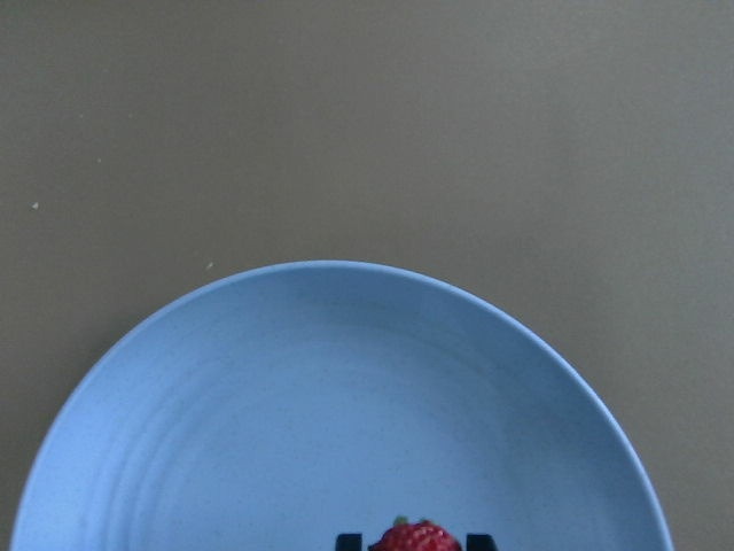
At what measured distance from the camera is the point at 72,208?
0.797 ft

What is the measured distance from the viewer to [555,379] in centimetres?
20.7

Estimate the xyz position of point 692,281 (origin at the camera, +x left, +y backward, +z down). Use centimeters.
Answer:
(-12.7, -20.7, 0.3)

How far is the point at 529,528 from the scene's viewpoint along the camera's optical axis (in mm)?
206

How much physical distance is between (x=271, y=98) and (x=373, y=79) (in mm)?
46

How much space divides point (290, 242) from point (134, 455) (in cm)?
10.8

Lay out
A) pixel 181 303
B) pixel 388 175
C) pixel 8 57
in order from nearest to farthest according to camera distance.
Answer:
pixel 181 303, pixel 388 175, pixel 8 57

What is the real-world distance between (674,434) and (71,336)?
0.26 metres

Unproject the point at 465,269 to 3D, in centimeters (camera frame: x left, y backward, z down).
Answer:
(-4.1, -21.9, -0.2)

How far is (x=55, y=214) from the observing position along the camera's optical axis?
24.4cm

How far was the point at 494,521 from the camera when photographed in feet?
0.68

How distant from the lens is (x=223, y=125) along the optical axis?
0.783 feet

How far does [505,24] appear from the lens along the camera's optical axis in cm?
22.8

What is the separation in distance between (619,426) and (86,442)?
0.691 feet

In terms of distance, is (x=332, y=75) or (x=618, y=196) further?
(x=332, y=75)

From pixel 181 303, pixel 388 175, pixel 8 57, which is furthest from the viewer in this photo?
pixel 8 57

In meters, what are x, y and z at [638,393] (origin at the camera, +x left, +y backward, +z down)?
(-0.106, -0.206, 0.047)

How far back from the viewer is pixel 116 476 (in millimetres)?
214

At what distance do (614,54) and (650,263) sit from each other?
8.9cm

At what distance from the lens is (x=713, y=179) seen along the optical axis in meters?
0.21

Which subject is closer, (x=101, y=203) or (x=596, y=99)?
(x=596, y=99)

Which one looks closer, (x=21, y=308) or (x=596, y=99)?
(x=596, y=99)

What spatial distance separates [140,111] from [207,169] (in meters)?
0.04
